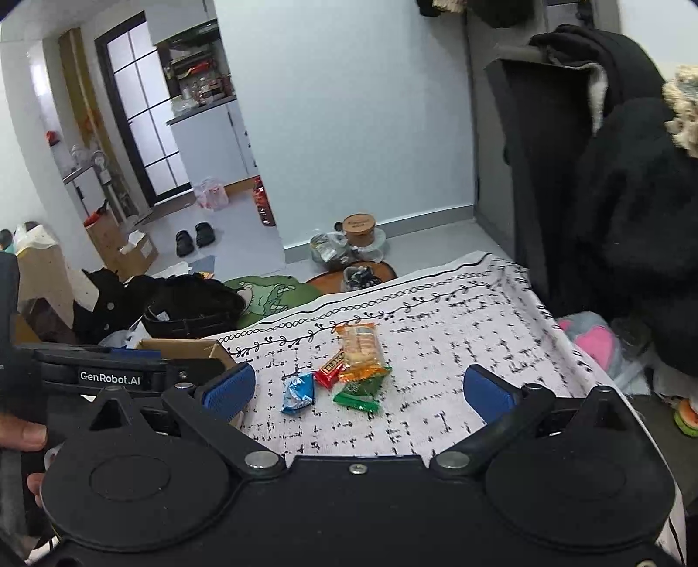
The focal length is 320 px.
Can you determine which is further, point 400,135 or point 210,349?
point 400,135

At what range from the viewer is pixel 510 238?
1213mm

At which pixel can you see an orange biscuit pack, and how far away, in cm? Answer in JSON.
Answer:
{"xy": [360, 351], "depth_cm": 35.0}

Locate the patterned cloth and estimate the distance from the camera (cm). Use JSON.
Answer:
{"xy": [458, 323], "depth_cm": 40.5}

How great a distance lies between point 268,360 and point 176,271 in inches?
58.10

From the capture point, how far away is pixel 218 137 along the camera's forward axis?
6.948 ft

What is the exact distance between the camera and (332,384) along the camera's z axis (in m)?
0.379

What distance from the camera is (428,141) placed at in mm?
1267

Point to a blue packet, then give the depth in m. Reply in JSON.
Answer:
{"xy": [299, 394], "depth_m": 0.356}

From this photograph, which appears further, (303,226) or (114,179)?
(114,179)

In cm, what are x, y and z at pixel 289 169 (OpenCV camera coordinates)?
(-28.6, -48.9, 126.9)

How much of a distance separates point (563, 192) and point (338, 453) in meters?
0.391

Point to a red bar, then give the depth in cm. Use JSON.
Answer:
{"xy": [330, 370], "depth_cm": 38.2}

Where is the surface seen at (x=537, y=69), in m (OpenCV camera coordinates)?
(0.220, -0.268, 0.286)

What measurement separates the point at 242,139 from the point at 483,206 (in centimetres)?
180.6

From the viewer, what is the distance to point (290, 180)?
4.258 ft

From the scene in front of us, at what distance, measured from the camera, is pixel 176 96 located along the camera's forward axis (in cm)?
216.4

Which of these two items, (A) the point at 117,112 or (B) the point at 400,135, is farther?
(A) the point at 117,112

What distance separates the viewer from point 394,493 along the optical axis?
48 millimetres

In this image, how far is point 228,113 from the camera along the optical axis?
2.023 m

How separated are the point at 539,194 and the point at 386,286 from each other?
0.269 metres

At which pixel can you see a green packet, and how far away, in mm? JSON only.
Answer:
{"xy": [360, 393], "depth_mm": 342}
